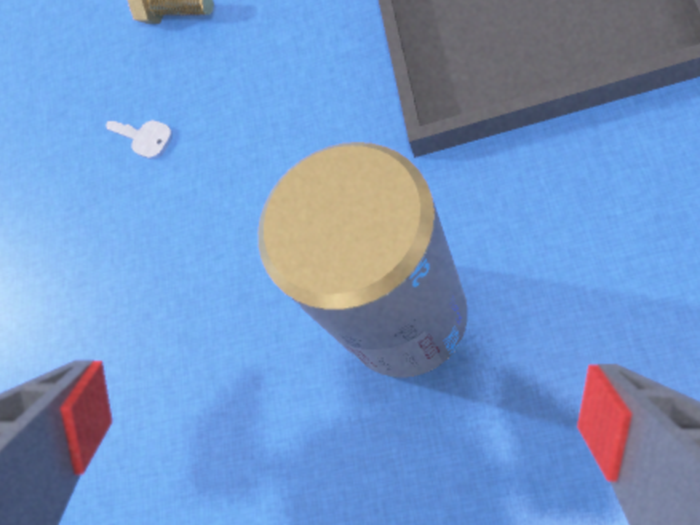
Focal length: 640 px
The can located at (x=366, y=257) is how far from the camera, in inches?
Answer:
8.7 inches.
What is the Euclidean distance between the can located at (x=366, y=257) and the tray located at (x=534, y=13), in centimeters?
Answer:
23.8 centimeters.
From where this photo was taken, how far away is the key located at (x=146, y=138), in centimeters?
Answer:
42.9 centimeters.
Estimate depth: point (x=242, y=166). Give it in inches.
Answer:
15.9 inches.
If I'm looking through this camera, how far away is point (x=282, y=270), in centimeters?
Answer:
22.8 centimeters.
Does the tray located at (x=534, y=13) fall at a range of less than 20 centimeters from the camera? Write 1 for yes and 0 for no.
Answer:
0
